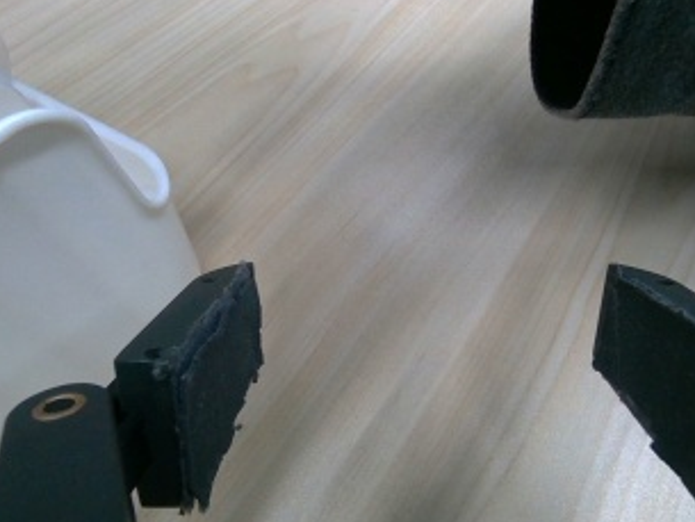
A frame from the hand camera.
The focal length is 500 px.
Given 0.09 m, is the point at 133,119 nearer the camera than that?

No

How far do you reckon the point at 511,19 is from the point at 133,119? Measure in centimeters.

They're about 18.6 cm apart.

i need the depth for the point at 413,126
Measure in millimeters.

The camera is 208 mm from the point at 413,126.

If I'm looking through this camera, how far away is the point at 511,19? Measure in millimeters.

About 242 mm from the camera.

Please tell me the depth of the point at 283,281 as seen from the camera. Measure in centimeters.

About 17.4 cm.

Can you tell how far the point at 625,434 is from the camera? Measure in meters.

That's 0.136 m.

